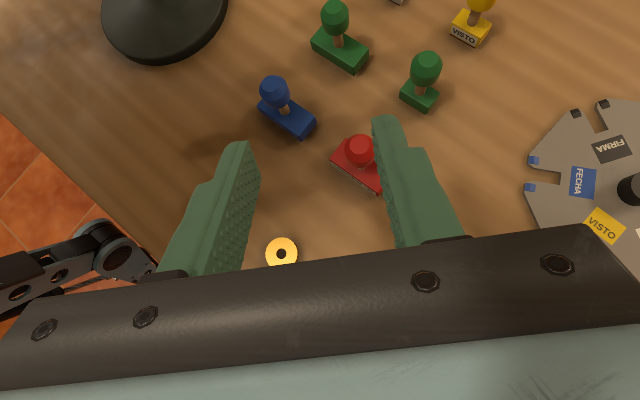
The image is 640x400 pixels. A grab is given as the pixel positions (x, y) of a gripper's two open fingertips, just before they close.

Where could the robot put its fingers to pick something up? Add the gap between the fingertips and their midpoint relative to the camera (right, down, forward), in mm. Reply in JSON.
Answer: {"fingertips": [[394, 78], [450, 88]], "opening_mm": 45, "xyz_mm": [83, -94, 288]}

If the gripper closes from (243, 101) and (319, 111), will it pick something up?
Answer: Yes

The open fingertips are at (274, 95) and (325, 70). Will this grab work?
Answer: No

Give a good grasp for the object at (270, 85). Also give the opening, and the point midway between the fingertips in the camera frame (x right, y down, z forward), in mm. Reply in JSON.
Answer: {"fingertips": [[251, 116], [312, 94]], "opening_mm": 55, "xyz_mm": [-32, -80, 302]}

